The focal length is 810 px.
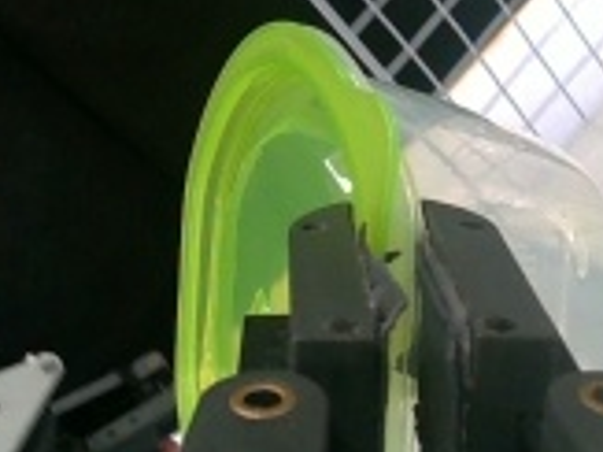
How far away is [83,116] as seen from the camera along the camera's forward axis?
1182 mm

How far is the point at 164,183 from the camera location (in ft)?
4.088

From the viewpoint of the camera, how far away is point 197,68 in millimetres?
1213

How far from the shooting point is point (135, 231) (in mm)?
1242

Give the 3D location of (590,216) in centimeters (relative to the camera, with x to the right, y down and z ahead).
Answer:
(6.0, -0.2, 16.7)

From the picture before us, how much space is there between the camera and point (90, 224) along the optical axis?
3.988ft

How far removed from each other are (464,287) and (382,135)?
42 mm

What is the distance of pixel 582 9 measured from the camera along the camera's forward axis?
48.3 cm

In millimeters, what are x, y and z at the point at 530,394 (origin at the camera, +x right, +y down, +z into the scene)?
(23, 17, 79)

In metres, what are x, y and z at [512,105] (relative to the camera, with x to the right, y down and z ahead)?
(0.127, -0.072, 0.482)

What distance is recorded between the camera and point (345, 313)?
86mm

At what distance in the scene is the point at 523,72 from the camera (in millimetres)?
496

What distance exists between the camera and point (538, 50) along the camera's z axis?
0.497m
